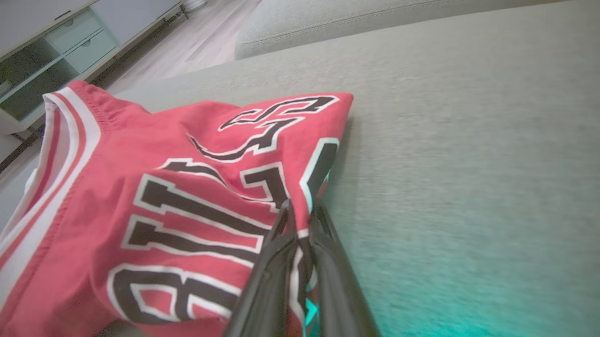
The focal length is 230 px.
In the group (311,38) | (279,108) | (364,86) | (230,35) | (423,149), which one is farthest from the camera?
(230,35)

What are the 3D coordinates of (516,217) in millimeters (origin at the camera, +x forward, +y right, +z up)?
(83, 80, -11)

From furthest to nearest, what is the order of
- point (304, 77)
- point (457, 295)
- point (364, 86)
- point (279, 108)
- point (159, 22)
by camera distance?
point (159, 22), point (304, 77), point (364, 86), point (279, 108), point (457, 295)

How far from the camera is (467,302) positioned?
74 mm

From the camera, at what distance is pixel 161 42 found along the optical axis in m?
2.156

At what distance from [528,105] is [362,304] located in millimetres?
130

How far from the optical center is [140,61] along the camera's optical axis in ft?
6.449

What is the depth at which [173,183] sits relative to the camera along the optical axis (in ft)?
0.312

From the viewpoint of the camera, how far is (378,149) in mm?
121

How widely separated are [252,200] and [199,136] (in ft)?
0.201

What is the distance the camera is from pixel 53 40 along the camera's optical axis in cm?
144.6

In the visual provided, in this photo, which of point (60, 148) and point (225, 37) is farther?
point (225, 37)

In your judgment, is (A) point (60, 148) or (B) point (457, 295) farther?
(A) point (60, 148)

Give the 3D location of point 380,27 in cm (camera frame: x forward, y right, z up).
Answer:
(36.1, 12.7, 25.4)

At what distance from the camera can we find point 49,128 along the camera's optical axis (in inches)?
5.85

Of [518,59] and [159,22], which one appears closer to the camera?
[518,59]

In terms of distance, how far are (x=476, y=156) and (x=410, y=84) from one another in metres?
0.067

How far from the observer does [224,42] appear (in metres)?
1.566

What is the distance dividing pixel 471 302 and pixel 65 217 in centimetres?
17.2

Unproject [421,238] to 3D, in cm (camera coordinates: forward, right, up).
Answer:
(9.0, 4.7, -2.0)

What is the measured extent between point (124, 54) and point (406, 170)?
2.849 m

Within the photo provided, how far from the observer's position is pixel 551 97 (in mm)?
108

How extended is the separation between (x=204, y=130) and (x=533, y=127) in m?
0.171
